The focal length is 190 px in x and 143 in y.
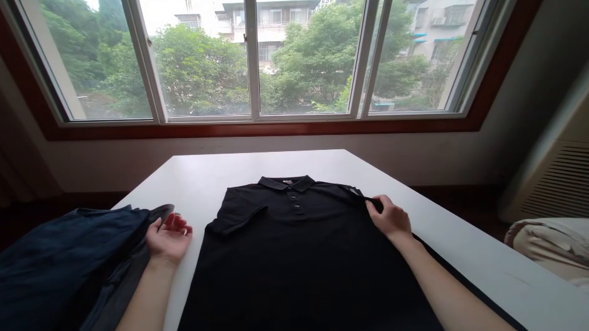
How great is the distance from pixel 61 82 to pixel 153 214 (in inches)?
71.80

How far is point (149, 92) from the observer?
43.57 inches

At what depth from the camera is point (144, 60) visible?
977 millimetres

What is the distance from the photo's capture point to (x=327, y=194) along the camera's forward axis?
638 mm

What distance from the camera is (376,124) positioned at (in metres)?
1.62

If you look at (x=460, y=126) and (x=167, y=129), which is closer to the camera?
(x=167, y=129)

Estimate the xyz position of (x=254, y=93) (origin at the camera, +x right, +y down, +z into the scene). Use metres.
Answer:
(-0.264, -0.648, 1.211)

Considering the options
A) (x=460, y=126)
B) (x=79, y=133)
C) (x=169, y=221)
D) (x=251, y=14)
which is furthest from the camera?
(x=460, y=126)

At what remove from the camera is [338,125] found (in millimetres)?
1536

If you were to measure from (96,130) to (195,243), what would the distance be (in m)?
1.69

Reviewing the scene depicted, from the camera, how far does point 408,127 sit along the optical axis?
174.4cm

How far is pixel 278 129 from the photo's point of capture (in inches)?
57.43

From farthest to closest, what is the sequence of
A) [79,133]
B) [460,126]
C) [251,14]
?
[460,126], [79,133], [251,14]

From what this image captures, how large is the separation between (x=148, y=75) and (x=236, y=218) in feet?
4.41

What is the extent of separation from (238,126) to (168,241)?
1145 millimetres

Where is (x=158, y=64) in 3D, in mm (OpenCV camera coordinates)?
(-4287, -4259, 4955)

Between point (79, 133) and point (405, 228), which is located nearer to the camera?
point (405, 228)

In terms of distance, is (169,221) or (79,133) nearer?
(169,221)

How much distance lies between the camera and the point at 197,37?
503.4 cm

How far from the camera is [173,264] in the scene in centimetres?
34.8

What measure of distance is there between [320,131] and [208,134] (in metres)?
0.89

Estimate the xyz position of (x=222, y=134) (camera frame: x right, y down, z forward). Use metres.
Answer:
(-0.564, -0.323, 1.421)

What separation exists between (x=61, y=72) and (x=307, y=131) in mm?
2005
